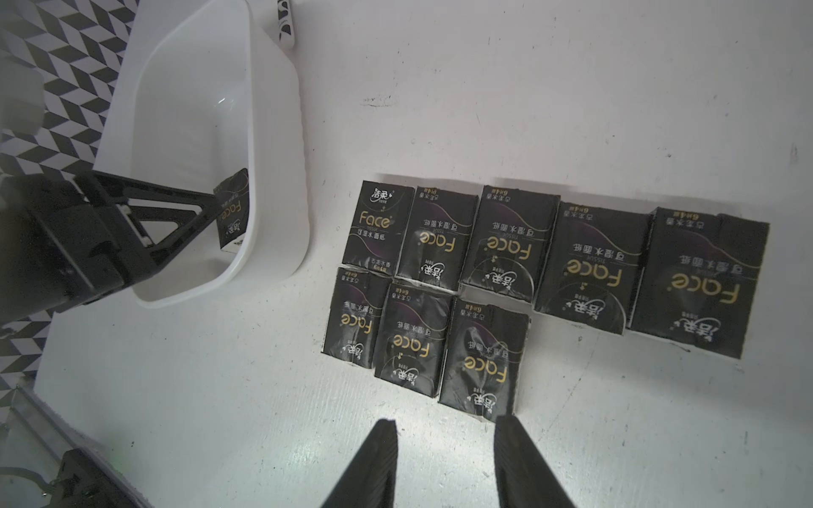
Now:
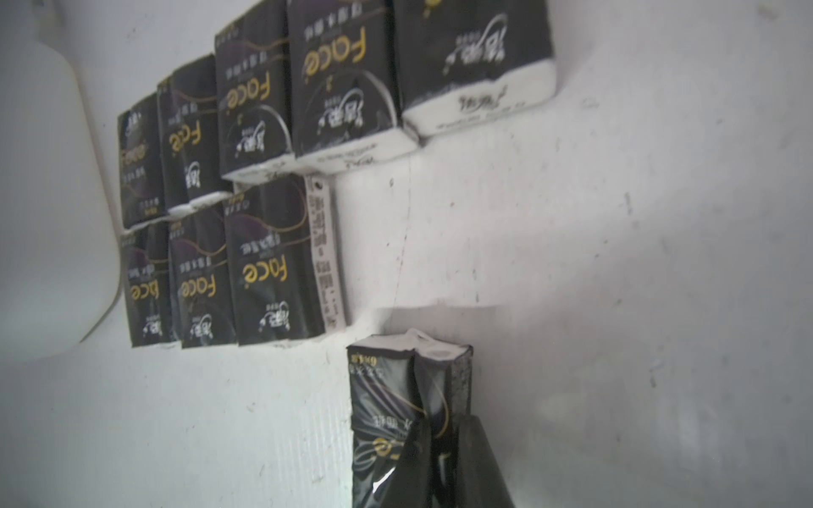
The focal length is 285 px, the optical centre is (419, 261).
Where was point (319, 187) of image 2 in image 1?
[530, 321]
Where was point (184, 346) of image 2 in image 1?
[378, 375]
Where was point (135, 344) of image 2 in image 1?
[326, 351]
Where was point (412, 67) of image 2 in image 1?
[649, 312]
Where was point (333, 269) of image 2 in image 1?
[518, 375]
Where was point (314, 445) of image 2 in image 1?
[453, 481]
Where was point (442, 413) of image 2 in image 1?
moved
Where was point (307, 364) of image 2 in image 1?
[465, 424]
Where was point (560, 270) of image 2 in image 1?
[687, 453]
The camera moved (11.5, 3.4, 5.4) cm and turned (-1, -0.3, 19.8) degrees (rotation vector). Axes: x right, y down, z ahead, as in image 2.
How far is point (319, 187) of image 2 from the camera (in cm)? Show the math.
In image 1: (530, 321)
Lens distortion: small
With the camera's turn undone = (530, 321) rotated by (1, 0.3, -19.8) degrees = (544, 275)
Parallax in x = 544 − 319 = 225 px
Pixels from centre = 544 − 419 = 125 px
Depth = (focal length × move right − pixels from centre × move ahead) ÷ parallax = (285 × 11.5 − 125 × 5.4) ÷ 225 = (3277.5 − 675) ÷ 225 = 2602.5 ÷ 225 = 11.6 cm
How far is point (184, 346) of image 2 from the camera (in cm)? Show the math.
In image 1: (378, 375)
Lens distortion: small
With the camera's turn undone = (378, 375) rotated by (1, 0.3, -19.8) degrees = (420, 376)
Parallax in x = 420 − 184 = 236 px
Pixels from centre = 420 − 419 = 1 px
Depth = (focal length × move right − pixels from centre × move ahead) ÷ parallax = (285 × 11.5 − 1 × 5.4) ÷ 236 = (3277.5 − 5.4) ÷ 236 = 3272.1 ÷ 236 = 13.9 cm
